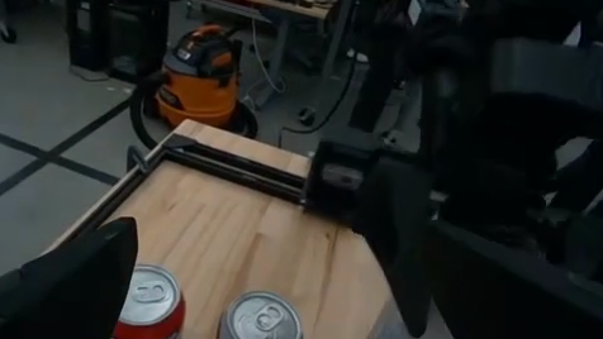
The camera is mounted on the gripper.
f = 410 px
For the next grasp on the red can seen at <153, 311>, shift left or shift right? left
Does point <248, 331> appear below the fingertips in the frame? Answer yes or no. yes
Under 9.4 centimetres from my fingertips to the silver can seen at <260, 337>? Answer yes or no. no
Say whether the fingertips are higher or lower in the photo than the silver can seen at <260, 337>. higher
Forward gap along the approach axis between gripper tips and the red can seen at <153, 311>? roughly 13.8 centimetres
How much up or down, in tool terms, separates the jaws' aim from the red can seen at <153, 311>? down 13.7 centimetres
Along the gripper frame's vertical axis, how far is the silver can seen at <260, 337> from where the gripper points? down 15.2 centimetres
